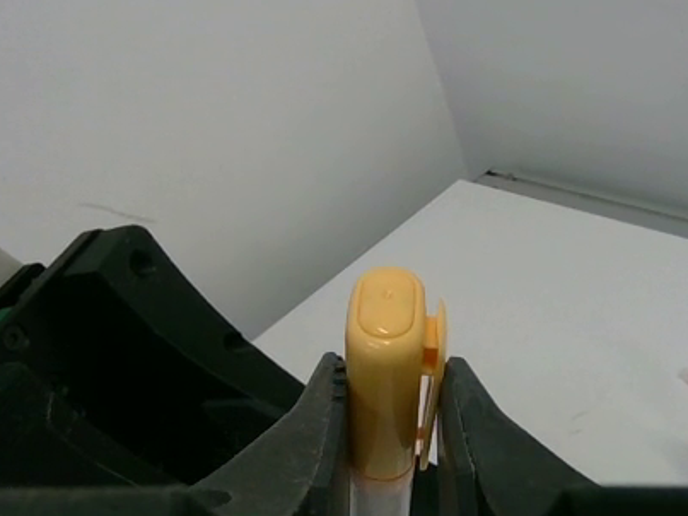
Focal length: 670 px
(1) Is the spot at pixel [639, 45] more than 1000mm from where the picture was taken?
[A] No
[B] Yes
Solution: [A]
(2) Estimate the distance from the camera to the spot at pixel [596, 45].
[A] 2647mm
[B] 648mm
[C] 1309mm
[D] 320mm
Solution: [B]
(3) Out of the spot at pixel [564, 11] and the spot at pixel [572, 178], which one is the farther away?
[A] the spot at pixel [564, 11]
[B] the spot at pixel [572, 178]
Solution: [B]
(4) Tell me the distance between the camera and the spot at pixel [407, 320].
[A] 20mm
[B] 36mm
[C] 117mm
[D] 65mm
Solution: [C]
(5) I'm wondering how far the spot at pixel [567, 426] is from the spot at pixel [596, 45].
[A] 799mm
[B] 186mm
[C] 385mm
Solution: [C]
(6) From the spot at pixel [180, 151], how far is the spot at pixel [407, 320]?
[A] 1386mm
[B] 2979mm
[C] 644mm
Solution: [C]
